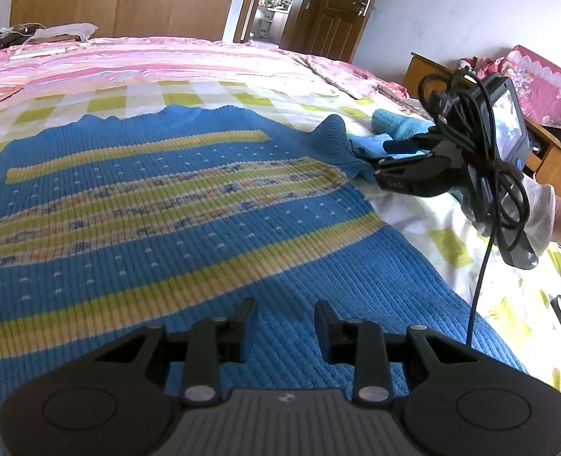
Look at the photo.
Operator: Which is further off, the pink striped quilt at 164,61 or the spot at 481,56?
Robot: spot at 481,56
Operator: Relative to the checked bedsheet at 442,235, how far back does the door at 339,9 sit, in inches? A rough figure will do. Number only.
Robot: 75
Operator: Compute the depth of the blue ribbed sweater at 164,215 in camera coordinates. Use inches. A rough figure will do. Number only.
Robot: 8
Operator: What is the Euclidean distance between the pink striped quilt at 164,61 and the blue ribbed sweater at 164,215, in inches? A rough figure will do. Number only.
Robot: 24
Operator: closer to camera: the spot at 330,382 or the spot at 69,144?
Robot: spot at 330,382
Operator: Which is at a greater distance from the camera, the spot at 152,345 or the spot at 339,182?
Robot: spot at 339,182
